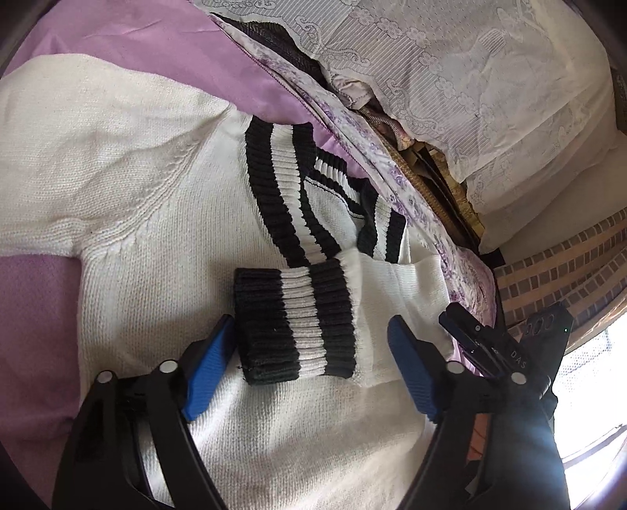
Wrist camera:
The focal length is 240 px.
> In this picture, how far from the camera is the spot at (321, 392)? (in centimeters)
12 cm
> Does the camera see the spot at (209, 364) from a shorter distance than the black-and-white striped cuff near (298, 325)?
Yes
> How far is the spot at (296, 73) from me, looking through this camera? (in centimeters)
31 cm
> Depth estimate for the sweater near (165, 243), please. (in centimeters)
10 cm
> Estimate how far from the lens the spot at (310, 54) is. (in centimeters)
35 cm
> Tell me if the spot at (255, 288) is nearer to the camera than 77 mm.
No
